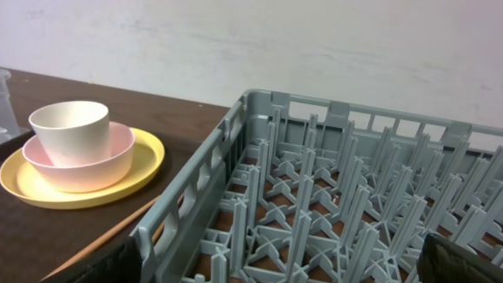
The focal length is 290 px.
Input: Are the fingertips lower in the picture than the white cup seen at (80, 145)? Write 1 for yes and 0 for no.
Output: 1
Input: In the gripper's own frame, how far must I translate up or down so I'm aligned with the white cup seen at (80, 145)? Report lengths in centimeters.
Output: Down 4.6 centimeters
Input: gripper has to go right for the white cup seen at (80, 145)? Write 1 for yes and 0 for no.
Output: 0
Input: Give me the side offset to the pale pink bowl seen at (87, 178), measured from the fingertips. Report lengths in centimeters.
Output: Left 21.6 centimeters
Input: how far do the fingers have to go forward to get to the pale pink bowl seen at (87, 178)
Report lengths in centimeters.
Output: Approx. 21.1 centimeters
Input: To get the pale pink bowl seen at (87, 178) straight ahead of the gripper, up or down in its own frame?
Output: Down
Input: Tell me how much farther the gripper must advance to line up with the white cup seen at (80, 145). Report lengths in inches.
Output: Approx. 8.4 inches
